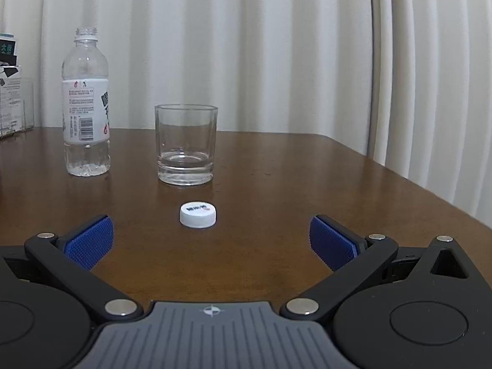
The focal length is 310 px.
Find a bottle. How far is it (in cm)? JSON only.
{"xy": [85, 64], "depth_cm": 33.2}
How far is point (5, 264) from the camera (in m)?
0.064
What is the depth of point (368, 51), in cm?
69.0
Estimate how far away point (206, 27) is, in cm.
72.1
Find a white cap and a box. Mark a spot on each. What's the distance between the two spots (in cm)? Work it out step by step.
White cap: pixel (196, 215), depth ≈ 24.2 cm
Box: pixel (2, 94), depth ≈ 53.9 cm
Offset across the image ≈ 46.1 cm
Depth offset = 53.9 − 24.2 = 29.7 cm
Total distance = √(offset across the image² + depth offset²) = √(46.1² + 29.7²) = 54.8 cm
